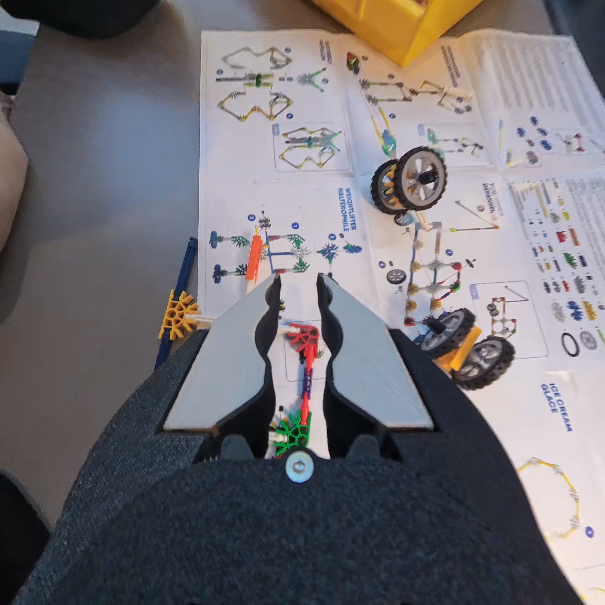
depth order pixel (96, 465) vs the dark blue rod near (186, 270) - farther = The dark blue rod near (186, 270)
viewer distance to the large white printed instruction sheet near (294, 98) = 25.7 centimetres
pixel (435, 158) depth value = 19.3 centimetres
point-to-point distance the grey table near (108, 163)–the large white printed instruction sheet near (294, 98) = 18.7 centimetres
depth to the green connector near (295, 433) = 17.8 centimetres
